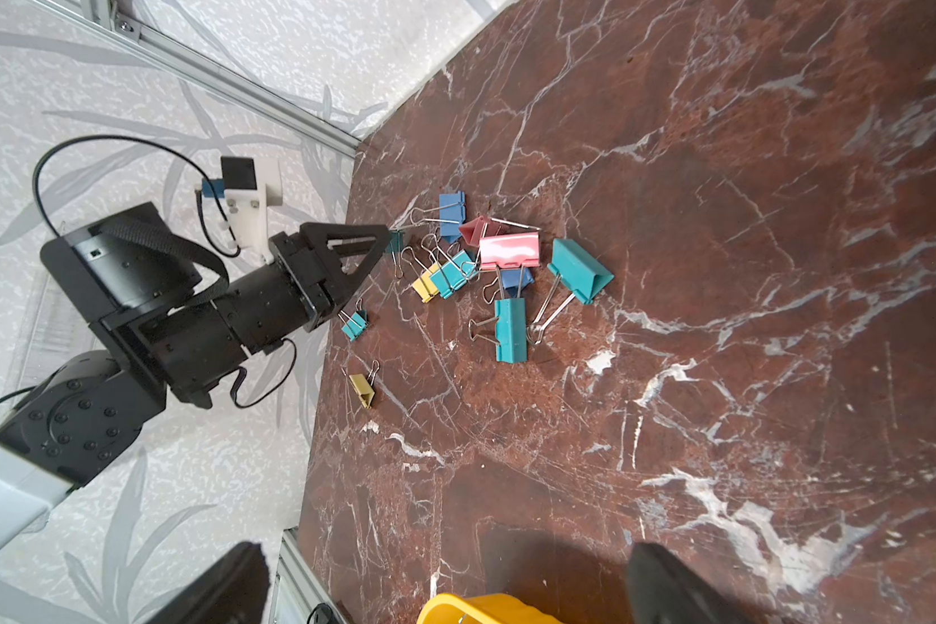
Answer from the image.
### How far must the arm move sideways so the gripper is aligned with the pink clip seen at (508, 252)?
Right by 5.2 centimeters

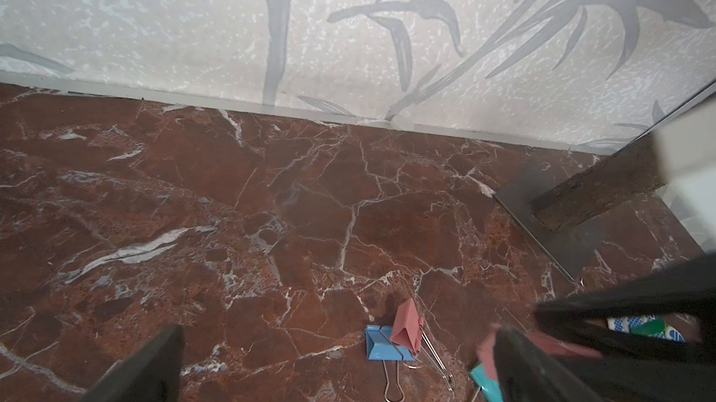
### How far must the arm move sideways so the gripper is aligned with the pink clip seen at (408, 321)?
Right by 6.8 centimeters

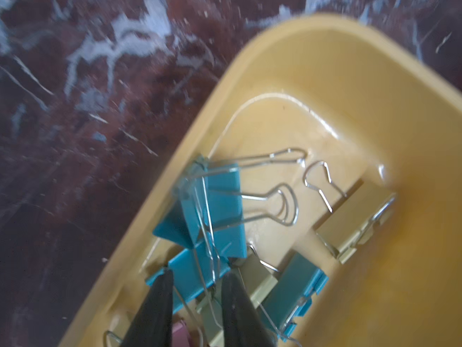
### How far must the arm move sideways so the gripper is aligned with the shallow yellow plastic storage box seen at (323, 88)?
Right by 7.9 centimeters

